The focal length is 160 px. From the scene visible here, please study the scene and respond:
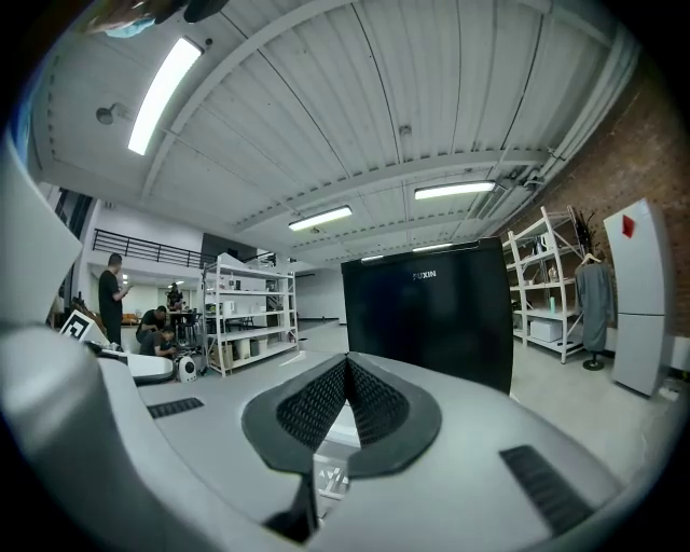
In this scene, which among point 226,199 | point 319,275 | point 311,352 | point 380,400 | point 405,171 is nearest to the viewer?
point 380,400

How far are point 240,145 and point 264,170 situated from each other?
494mm

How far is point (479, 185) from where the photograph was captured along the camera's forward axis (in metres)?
1.703

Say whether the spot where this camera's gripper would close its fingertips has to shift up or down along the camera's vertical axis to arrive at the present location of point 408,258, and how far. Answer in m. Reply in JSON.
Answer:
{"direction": "up", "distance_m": 0.097}

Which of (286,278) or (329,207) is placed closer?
(329,207)

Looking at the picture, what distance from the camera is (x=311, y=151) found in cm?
163.2

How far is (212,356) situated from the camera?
7.098 feet

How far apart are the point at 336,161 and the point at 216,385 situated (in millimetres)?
3512

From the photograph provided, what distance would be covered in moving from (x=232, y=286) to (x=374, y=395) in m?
3.164

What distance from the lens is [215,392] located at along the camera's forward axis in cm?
149.7

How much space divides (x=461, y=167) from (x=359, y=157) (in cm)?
138.8

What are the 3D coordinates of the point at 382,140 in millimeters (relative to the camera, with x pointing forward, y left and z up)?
(1536, -395, 1557)

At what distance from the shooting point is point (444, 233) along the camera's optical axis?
4.153 metres

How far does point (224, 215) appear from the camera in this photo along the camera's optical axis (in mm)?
2589

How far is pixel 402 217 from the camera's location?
11.334 ft

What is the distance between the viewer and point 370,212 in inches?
125.96

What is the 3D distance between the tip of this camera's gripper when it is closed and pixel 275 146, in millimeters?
2193

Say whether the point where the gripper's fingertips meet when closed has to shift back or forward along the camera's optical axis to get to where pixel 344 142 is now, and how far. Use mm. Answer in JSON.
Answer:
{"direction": "forward", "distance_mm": 1450}

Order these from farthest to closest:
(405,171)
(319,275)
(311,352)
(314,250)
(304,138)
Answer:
(319,275) → (314,250) → (311,352) → (405,171) → (304,138)

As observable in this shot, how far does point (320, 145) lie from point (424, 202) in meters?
2.207

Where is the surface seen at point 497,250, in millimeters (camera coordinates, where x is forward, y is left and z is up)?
(308, -361, 61)

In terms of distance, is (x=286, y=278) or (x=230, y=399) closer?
(x=230, y=399)

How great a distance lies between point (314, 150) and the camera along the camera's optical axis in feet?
5.322

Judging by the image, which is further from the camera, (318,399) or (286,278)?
(286,278)

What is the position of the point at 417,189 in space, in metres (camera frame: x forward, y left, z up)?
(1.988, -0.963, 1.194)

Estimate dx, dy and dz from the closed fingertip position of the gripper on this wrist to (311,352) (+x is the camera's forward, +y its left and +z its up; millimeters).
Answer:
(3271, 811, -1646)

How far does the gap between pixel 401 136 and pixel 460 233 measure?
3724 mm
